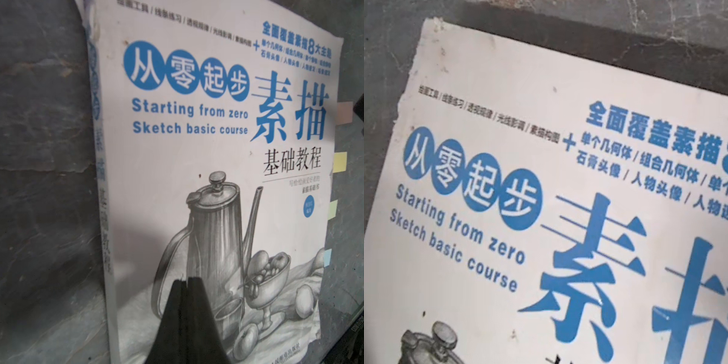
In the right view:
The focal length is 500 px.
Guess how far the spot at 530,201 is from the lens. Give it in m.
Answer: 0.18 m
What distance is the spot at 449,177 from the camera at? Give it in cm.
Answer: 21 cm
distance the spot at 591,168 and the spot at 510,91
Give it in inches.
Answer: 2 in
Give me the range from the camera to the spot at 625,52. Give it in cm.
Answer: 17 cm
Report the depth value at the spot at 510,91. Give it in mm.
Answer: 194 mm
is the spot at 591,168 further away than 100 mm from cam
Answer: yes
